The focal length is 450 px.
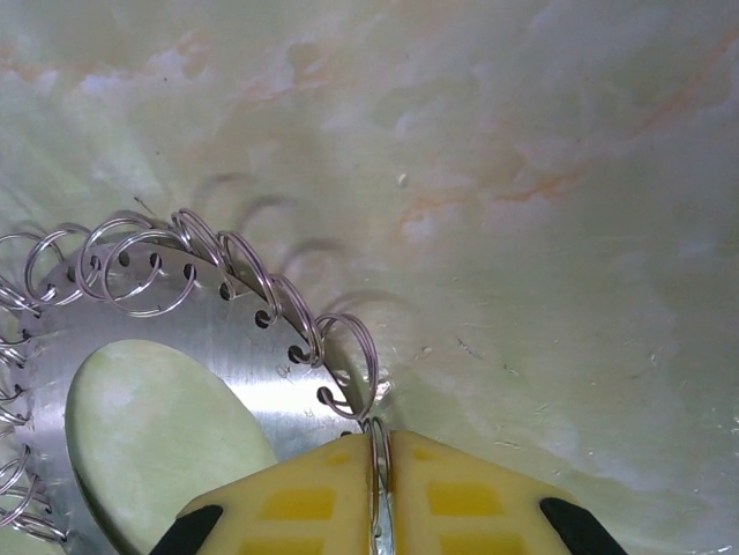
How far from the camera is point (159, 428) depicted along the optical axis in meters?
0.133

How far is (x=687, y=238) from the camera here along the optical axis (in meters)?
0.074

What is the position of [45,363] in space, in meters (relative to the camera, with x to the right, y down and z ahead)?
(-0.106, 0.028, 0.144)

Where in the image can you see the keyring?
(207, 347)

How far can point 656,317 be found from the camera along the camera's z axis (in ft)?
0.256

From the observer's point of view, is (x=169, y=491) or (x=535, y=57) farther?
(x=169, y=491)

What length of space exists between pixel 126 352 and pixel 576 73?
0.133 meters

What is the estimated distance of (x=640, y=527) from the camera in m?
0.086

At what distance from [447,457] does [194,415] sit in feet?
0.262

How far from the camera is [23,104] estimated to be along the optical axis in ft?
0.414

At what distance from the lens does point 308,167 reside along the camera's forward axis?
9.7cm

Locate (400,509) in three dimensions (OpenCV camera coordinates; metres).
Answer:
(0.004, 0.034, 0.066)

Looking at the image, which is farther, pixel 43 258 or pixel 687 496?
pixel 43 258

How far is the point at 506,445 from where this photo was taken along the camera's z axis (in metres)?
0.093

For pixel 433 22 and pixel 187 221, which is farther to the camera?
pixel 187 221

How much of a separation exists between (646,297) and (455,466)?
44 millimetres

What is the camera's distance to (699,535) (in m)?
0.083

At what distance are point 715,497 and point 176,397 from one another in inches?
4.99
